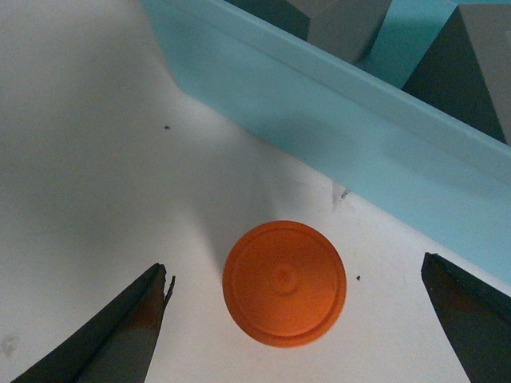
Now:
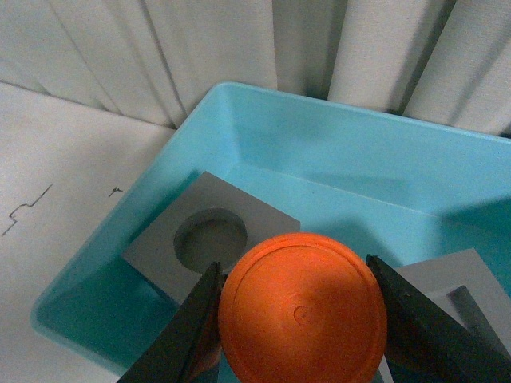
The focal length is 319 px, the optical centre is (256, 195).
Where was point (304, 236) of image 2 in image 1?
moved
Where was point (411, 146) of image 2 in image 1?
out of view
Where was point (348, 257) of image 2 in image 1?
moved
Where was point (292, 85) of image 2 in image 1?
out of view
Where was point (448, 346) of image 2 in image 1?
on the gripper
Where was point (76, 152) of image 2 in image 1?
out of view
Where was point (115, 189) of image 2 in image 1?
out of view
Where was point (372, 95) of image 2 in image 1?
out of view
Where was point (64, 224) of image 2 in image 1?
out of view
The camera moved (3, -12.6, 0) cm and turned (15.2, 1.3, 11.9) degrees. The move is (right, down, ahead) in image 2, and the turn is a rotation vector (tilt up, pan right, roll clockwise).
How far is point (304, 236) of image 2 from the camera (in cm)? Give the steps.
In image 1: it moved, so can't triangulate
Estimated depth: about 9.1 cm
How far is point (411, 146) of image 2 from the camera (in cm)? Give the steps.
In image 1: out of view, so can't triangulate
Estimated depth: about 25.5 cm
